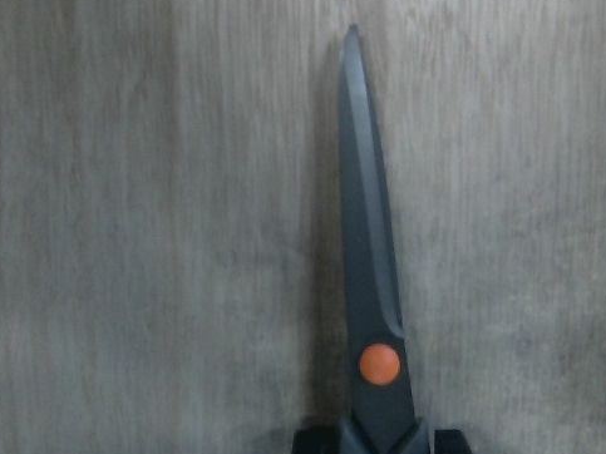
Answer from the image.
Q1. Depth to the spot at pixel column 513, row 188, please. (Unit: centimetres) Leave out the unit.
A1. 15.0

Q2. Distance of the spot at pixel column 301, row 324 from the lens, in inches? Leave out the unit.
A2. 6.0

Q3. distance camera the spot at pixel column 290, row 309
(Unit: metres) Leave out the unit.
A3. 0.151

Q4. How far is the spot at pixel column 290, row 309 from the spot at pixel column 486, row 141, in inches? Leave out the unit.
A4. 2.6

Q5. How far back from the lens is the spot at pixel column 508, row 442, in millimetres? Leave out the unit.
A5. 160

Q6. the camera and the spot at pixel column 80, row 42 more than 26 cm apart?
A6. no

